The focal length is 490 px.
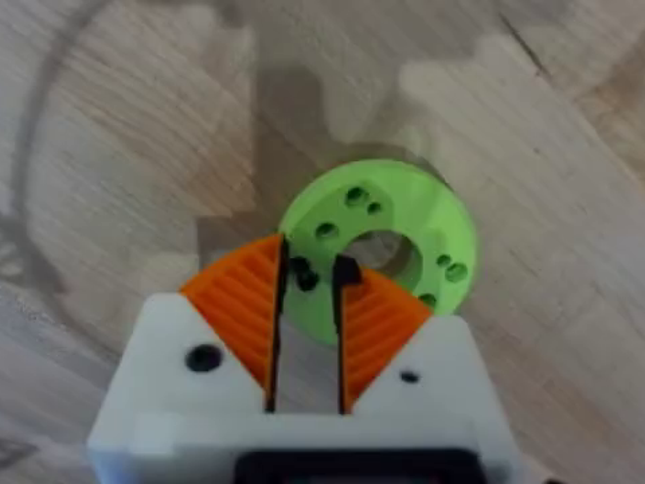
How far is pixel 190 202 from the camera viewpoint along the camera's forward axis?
0.210 metres

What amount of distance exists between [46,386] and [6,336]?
0.033 meters

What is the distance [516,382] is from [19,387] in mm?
260

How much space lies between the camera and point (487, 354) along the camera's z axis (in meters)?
0.263

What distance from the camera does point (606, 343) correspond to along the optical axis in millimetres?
269

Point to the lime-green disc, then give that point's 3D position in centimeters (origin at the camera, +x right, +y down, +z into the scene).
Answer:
(403, 229), at (3.2, -0.5, 19.9)

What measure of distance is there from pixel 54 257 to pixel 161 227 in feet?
0.165

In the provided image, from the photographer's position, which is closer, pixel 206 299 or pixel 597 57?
pixel 206 299

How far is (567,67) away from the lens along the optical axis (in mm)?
204

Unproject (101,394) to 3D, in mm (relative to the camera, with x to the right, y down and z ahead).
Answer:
(-114, 78, 249)

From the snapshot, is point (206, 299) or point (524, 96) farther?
point (524, 96)

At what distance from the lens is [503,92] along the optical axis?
0.205 meters

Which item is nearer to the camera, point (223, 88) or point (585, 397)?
point (223, 88)

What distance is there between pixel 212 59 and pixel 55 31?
5.8 cm

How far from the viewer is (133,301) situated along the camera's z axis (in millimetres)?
228

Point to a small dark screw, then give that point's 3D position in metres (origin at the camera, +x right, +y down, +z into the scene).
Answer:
(301, 274), at (-0.009, 0.013, 0.199)

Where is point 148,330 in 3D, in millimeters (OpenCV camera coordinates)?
(-55, 28, 152)

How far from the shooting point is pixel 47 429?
0.836ft

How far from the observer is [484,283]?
244 millimetres
